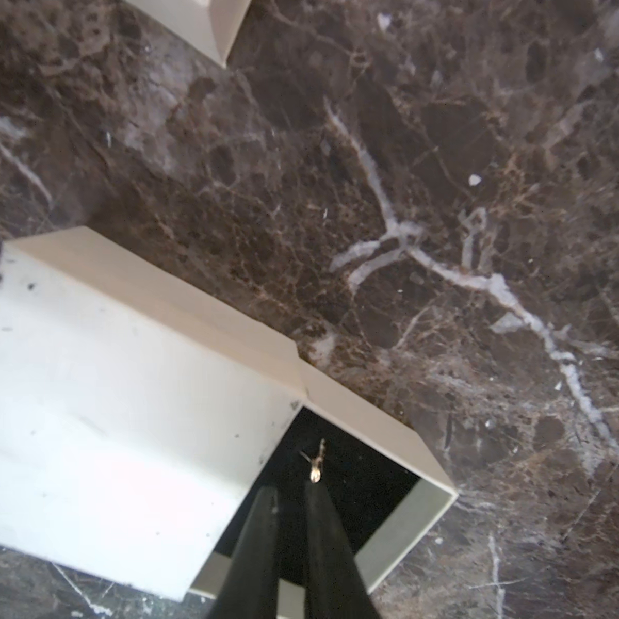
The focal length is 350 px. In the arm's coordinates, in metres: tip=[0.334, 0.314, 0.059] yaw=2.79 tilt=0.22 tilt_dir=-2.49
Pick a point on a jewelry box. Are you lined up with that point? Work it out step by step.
Jewelry box: at (96, 385)
Spot straight below the gripper: (280, 411)
Error right in the picture: about -0.050 m
Error up in the picture: about 0.034 m
Picture right, in the arm's axes = (cos(yaw), sin(yaw)) = (cos(2.79), sin(2.79)) = (-0.939, 0.344)
Picture up, in the arm's axes = (-sin(yaw), cos(yaw)) = (-0.344, -0.939)
Move = error right * picture right + error up * picture up = -0.050 * (-0.939, 0.344) + 0.034 * (-0.344, -0.939) = (0.035, -0.049) m
Goal = tip + move = (0.334, 0.314) + (0.035, -0.049) = (0.369, 0.265) m
Length of the move = sqrt(0.035^2 + (-0.049)^2) = 0.060 m
Lined up (within 0.02 m)? 0.060 >= 0.02, so no
